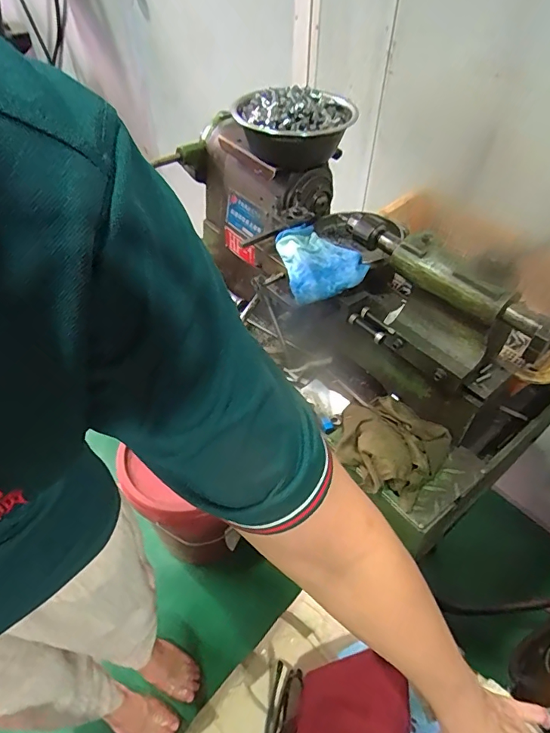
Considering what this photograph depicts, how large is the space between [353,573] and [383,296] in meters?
0.492

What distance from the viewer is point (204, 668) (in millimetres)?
1016

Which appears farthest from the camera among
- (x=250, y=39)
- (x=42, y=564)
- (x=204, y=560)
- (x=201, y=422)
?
(x=250, y=39)

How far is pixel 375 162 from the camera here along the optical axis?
1233 millimetres

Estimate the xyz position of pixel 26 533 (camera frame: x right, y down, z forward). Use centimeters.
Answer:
(-20.1, 13.5, 36.0)

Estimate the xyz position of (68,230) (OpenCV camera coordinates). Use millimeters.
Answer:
(-61, -40, 132)

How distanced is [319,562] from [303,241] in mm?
440

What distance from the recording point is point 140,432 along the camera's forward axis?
0.194m

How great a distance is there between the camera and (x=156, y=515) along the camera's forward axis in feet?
2.959

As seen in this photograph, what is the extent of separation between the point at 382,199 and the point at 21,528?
127.8 centimetres

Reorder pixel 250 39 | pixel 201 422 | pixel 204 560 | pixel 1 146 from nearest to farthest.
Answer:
pixel 1 146 → pixel 201 422 → pixel 204 560 → pixel 250 39

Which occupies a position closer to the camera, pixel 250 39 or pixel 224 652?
pixel 224 652

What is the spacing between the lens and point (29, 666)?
57.0cm

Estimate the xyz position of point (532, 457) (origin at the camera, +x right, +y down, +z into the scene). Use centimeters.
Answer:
(65.7, 23.2, 114.2)

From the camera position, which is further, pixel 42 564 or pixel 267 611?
pixel 267 611

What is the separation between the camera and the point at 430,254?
53.9 centimetres

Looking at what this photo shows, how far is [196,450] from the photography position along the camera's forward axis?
192mm

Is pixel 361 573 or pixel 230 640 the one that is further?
pixel 230 640

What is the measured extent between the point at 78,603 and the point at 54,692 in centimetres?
28.0

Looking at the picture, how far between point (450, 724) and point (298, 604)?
20.4 cm

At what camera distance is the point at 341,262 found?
578 millimetres

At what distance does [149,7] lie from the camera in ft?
5.134

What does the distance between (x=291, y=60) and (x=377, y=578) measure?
1.332 m
